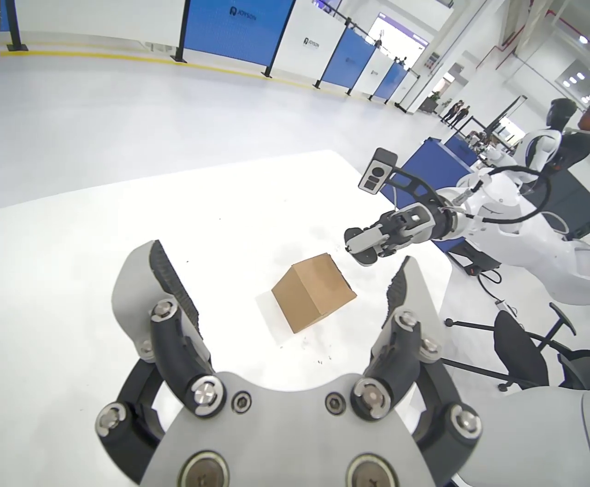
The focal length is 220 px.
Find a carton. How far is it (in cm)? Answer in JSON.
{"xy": [315, 299], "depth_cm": 30.0}
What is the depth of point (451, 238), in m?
0.328
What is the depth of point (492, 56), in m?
4.937
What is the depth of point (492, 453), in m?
0.286
